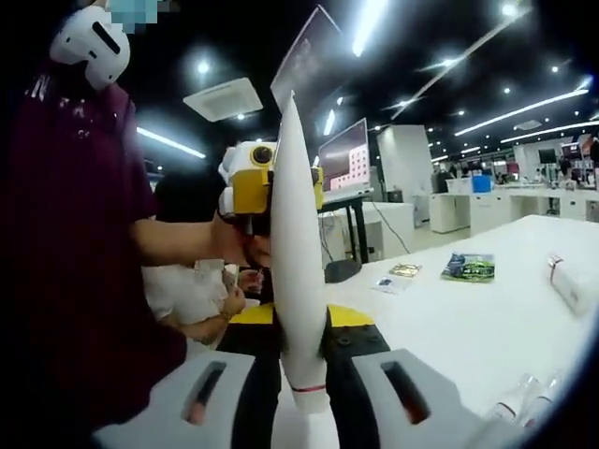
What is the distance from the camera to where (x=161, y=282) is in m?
0.362

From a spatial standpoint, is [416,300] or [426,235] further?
[426,235]

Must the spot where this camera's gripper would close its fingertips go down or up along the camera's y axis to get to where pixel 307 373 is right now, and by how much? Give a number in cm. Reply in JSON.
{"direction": "down", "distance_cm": 3.3}

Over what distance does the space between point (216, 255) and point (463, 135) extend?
20.591 ft

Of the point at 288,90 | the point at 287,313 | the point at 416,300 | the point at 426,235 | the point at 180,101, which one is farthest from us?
the point at 426,235

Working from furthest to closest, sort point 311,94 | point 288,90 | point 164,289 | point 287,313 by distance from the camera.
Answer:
point 288,90 → point 311,94 → point 164,289 → point 287,313

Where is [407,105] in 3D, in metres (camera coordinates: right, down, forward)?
(2.176, -2.395, 3.218)

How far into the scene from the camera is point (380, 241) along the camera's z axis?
1.911m

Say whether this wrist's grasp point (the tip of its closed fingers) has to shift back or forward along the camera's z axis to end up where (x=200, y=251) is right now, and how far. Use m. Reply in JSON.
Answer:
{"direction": "forward", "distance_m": 0.122}

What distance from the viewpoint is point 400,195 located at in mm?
4167

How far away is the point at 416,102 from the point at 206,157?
5.162 metres

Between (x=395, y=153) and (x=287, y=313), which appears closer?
(x=287, y=313)

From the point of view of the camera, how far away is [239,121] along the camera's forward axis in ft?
10.974

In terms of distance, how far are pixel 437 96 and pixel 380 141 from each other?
6.679ft

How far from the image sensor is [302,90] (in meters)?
0.695

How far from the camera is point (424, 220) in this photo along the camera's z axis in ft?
12.442

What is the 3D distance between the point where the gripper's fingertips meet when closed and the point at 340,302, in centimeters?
21.0

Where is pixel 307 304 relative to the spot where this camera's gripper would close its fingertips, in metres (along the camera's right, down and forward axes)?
(-0.009, -0.014, -0.038)

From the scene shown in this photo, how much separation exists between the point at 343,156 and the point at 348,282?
1.596ft

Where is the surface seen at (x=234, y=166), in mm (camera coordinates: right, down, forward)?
(-77, -60, 206)

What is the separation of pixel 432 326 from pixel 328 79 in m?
0.721

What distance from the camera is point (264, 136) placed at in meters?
4.218

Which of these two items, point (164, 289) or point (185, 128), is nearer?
point (164, 289)

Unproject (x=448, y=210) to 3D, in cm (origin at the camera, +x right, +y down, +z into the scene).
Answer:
(252.8, -16.7, 277.3)

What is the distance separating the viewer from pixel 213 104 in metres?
2.222

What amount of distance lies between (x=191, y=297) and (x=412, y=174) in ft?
15.460

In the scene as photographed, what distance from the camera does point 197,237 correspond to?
24.8cm
